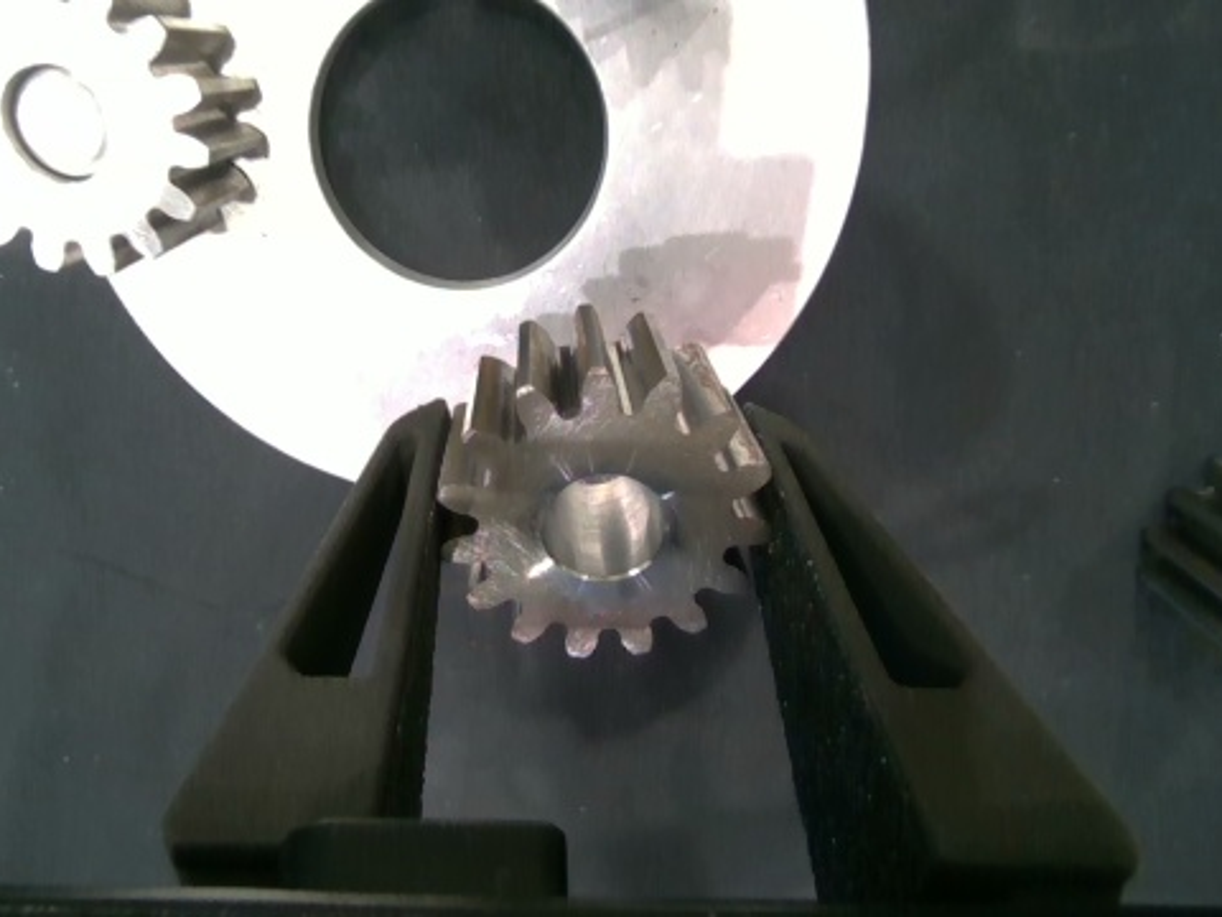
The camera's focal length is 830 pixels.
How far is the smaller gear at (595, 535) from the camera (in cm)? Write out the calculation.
True size ≈ 4.7 cm
Edges: (568, 653), (647, 321)
Apparent size = √((647 − 568)² + (653 − 321)²) = 341 px
Distance from the camera = focal length × true size / apparent size = 830 × 4.7 / 341 = 11.4 cm
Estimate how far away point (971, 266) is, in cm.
15.6
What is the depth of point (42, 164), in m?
0.119
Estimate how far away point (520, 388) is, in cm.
9.9
